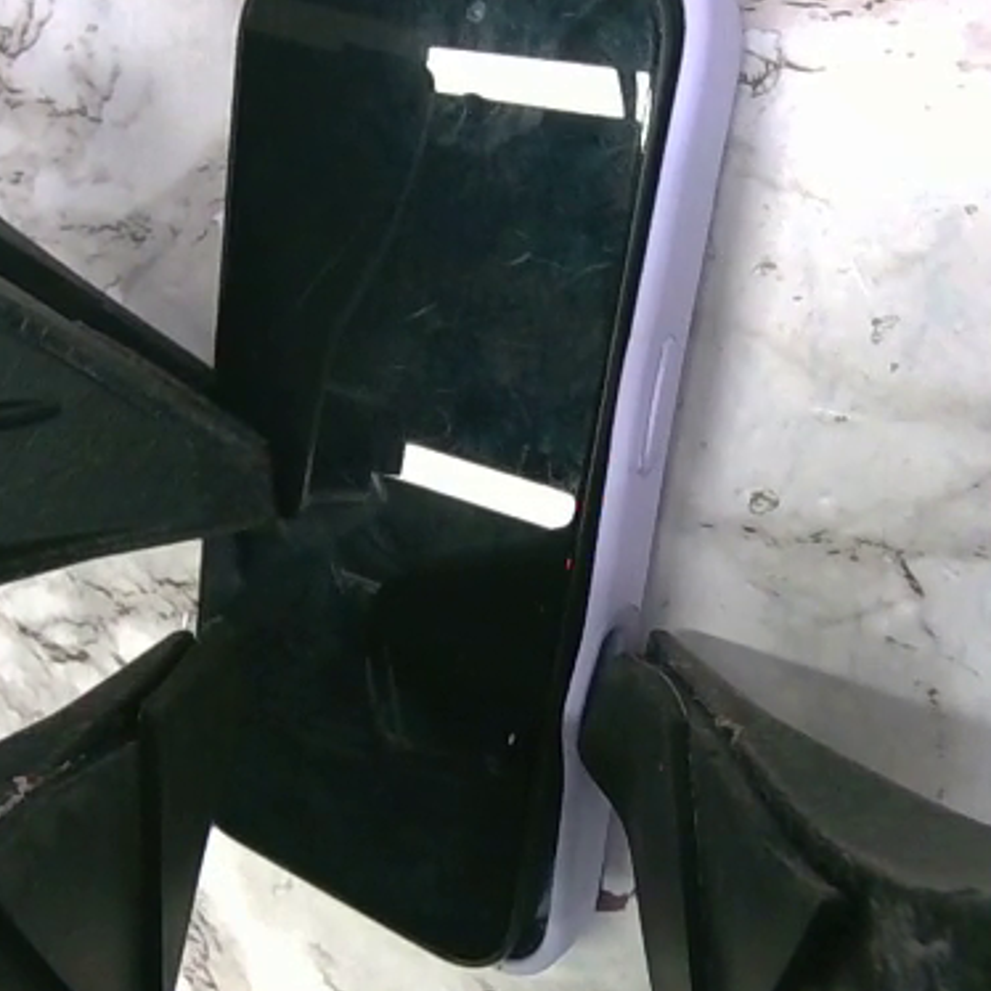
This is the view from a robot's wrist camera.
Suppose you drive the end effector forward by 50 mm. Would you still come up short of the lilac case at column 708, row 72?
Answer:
No
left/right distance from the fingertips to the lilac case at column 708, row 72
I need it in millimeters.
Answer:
35 mm to the right
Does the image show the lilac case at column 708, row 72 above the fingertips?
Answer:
Yes
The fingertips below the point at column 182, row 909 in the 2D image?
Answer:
No
